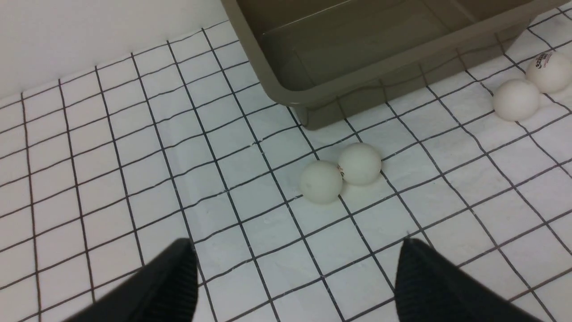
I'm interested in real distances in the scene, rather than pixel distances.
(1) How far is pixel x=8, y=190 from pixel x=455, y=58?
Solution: 480 millimeters.
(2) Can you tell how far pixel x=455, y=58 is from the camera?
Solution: 398 millimeters.
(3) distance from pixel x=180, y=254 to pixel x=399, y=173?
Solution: 314 millimeters.
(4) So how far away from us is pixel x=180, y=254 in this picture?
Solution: 103 millimeters.
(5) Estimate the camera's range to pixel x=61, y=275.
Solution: 371 millimeters.
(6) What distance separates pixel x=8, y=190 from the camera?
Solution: 429 millimeters.
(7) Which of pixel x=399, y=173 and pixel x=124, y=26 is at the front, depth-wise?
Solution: Pixel x=399, y=173.
